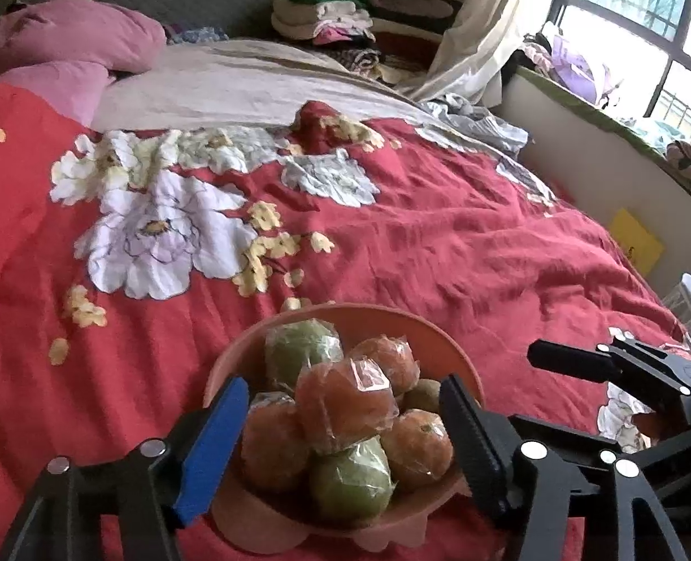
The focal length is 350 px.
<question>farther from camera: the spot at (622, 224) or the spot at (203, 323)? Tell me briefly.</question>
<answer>That would be the spot at (622, 224).</answer>
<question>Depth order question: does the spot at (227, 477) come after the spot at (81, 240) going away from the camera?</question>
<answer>nope</answer>
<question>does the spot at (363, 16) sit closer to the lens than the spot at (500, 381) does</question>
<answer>nope</answer>
